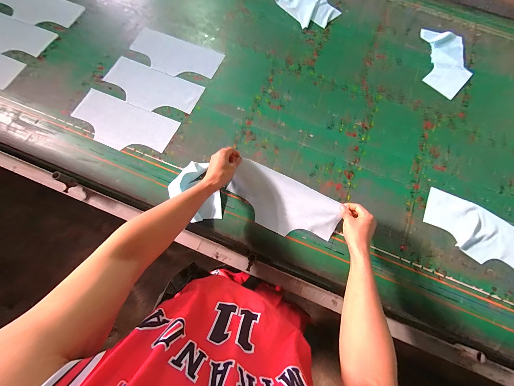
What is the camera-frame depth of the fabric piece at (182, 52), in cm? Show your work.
Edges: (132, 43), (216, 71)
Real size across the line of sight ~ 30.5 cm
Size in the image = sqrt((216 - 132)**2 + (71 - 43)**2) = 89 px
Focal length ~ 230 px
Distance = focal length * real size / size in the image = 230 * 30.5 / 89 = 78.8 cm
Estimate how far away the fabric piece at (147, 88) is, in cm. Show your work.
Edges: (106, 73), (194, 106)
Real size across the line of sight ~ 30.0 cm
Size in the image = sqrt((194 - 106)**2 + (106 - 73)**2) = 94 px
Distance = focal length * real size / size in the image = 230 * 30.0 / 94 = 73.4 cm
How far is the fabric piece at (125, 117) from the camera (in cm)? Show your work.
Edges: (75, 108), (168, 144)
Real size across the line of sight ~ 29.9 cm
Size in the image = sqrt((168 - 75)**2 + (144 - 108)**2) = 100 px
Distance = focal length * real size / size in the image = 230 * 29.9 / 100 = 68.8 cm
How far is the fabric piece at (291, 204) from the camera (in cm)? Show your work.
Edges: (231, 179), (334, 230)
Real size across the line of sight ~ 30.4 cm
Size in the image = sqrt((334 - 231)**2 + (230 - 179)**2) = 115 px
Distance = focal length * real size / size in the image = 230 * 30.4 / 115 = 60.8 cm
